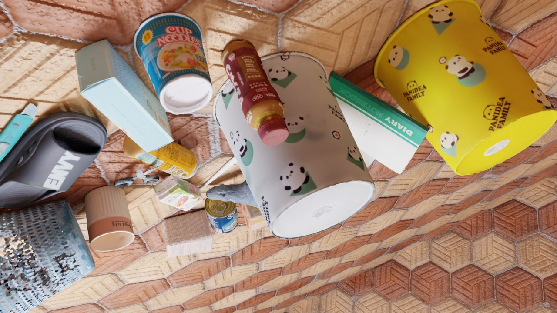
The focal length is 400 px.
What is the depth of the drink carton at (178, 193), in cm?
86.6
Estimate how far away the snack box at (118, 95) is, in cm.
58.3
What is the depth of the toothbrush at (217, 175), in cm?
90.5
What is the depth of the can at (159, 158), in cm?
73.1
